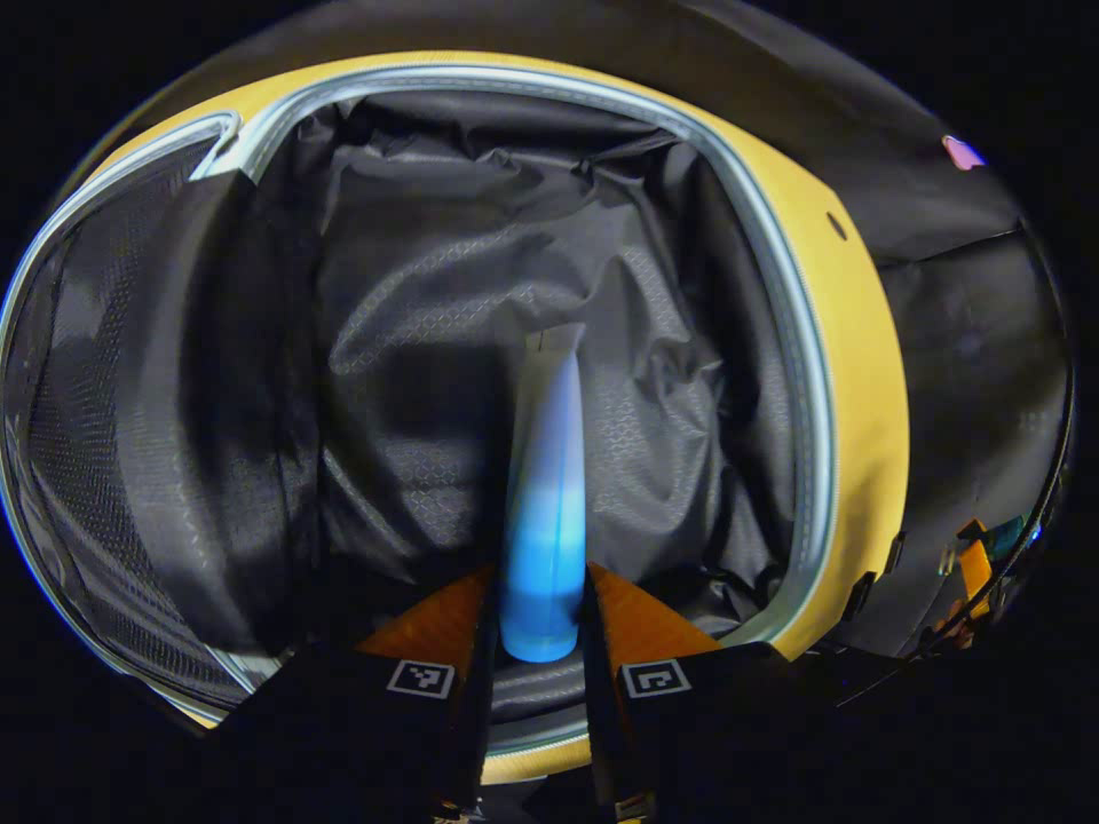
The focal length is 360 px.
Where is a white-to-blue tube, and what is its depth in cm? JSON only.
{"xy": [536, 608], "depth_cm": 10.1}
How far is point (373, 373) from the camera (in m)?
0.13
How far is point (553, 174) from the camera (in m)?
0.17
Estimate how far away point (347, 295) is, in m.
0.13
